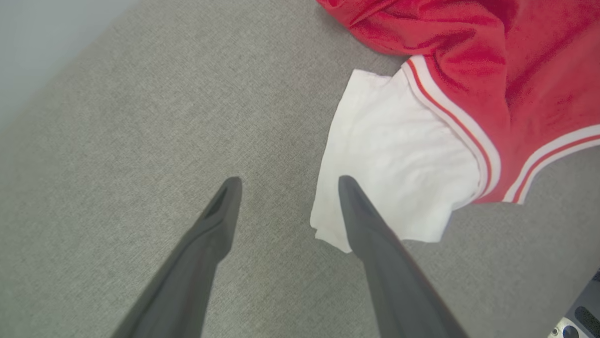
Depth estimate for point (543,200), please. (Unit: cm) 19.1 centimeters.
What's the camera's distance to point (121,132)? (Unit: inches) 8.7 inches.
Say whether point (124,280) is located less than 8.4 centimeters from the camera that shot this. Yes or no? No.
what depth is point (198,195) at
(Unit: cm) 19.9 centimeters.
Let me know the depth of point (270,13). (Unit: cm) 23.1 centimeters.
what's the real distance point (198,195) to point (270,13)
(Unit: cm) 18.2 centimeters.
